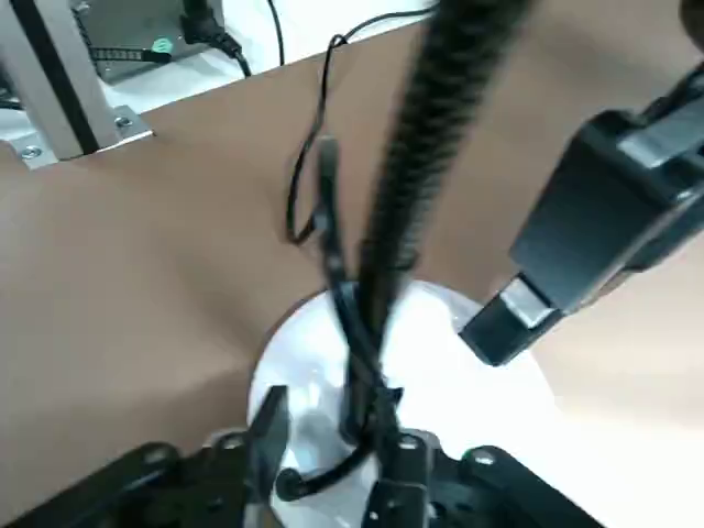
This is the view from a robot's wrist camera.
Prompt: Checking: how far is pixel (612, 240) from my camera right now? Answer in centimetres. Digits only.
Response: 12.4

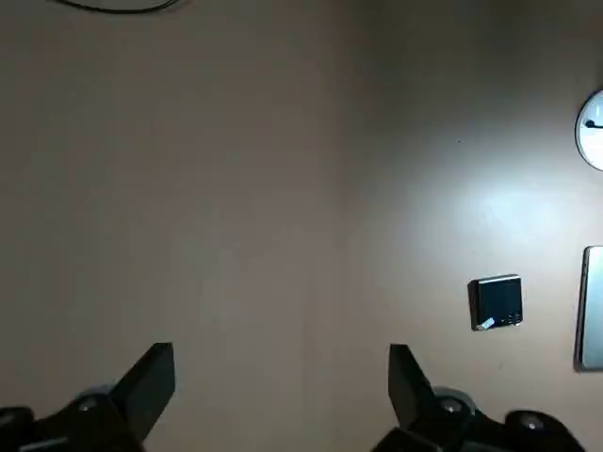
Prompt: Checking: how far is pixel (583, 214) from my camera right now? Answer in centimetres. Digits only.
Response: 60.8

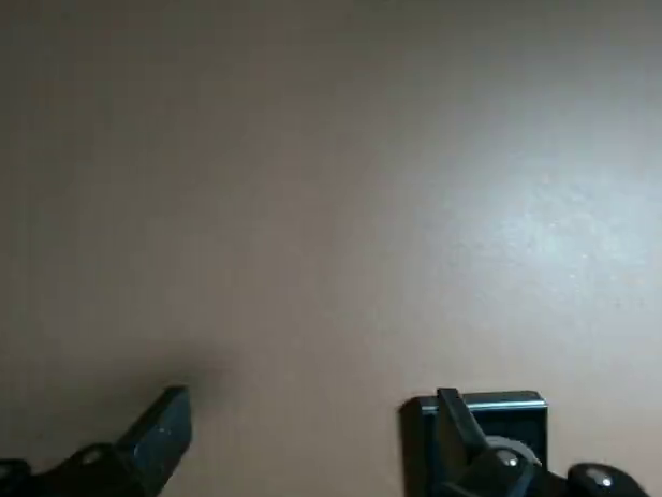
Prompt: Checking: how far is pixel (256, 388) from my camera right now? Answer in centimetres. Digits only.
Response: 25.9

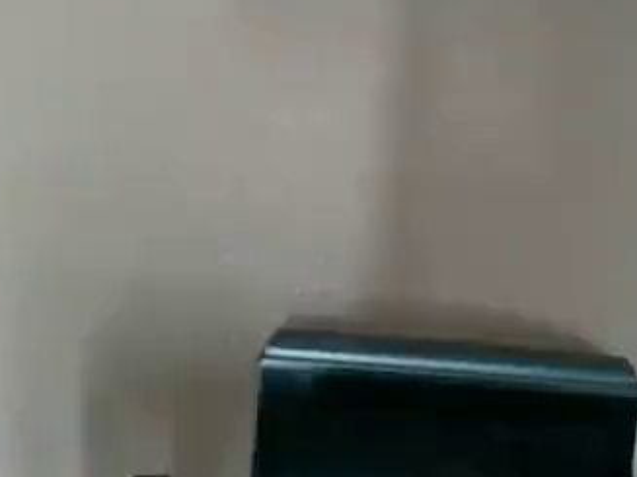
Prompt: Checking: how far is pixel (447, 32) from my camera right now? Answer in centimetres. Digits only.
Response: 14.5

